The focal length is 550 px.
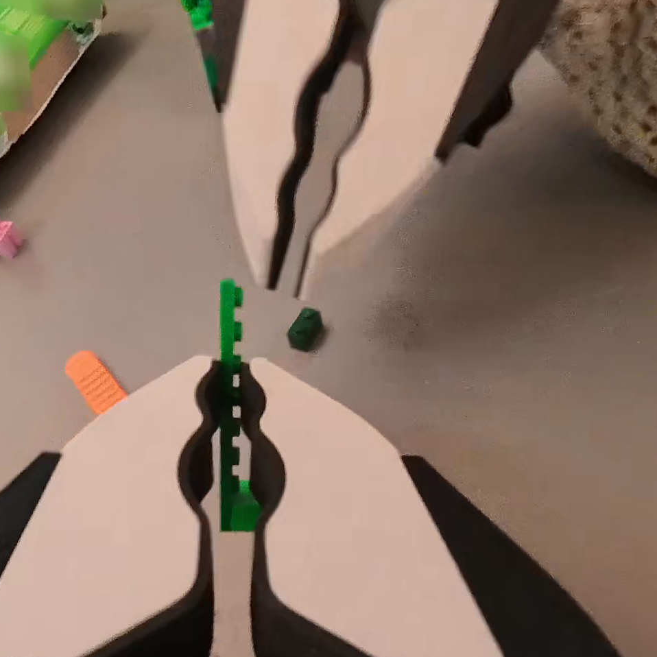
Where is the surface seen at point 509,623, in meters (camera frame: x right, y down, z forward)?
(0.022, 0.037, 0.069)

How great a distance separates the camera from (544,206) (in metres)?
0.28

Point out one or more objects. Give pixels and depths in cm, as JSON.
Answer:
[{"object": "green plate", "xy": [229, 408], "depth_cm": 13.0}]

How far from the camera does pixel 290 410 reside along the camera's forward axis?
0.11 meters

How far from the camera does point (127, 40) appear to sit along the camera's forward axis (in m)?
0.46

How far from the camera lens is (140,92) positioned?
0.40 m

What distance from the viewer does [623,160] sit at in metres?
0.29

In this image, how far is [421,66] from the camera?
0.532ft

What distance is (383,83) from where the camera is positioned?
16.4cm

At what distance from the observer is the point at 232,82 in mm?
171
